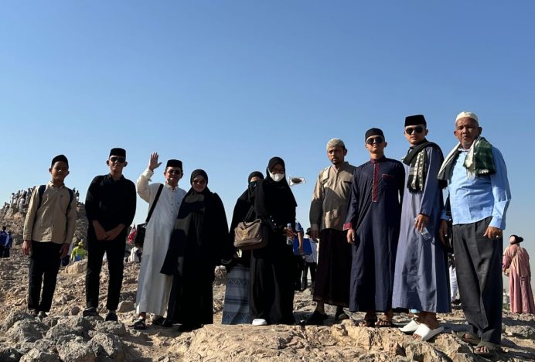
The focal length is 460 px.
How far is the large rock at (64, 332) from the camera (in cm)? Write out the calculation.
Edges: (45, 335), (83, 328)
Real size ≈ 34.9 cm
Size in the image = √((83 − 45)² + (335 − 328)²) = 39 px
Distance = focal length × real size / size in the image = 460 × 34.9 / 39 = 411.6 cm
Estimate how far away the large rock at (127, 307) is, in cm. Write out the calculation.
Edges: (116, 310), (135, 307)
Real size ≈ 28.5 cm
Size in the image = √((135 − 116)² + (310 − 307)²) = 19 px
Distance = focal length × real size / size in the image = 460 × 28.5 / 19 = 690.0 cm
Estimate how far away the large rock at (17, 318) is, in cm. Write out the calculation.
Edges: (0, 328), (29, 314)
Real size ≈ 33.6 cm
Size in the image = √((29 − 0)² + (328 − 314)²) = 32 px
Distance = focal length × real size / size in the image = 460 × 33.6 / 32 = 483.0 cm
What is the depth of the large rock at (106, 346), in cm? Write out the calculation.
Edges: (92, 347), (124, 347)
Real size ≈ 26.8 cm
Size in the image = 124 − 92 = 32 px
Distance = focal length × real size / size in the image = 460 × 26.8 / 32 = 385.2 cm
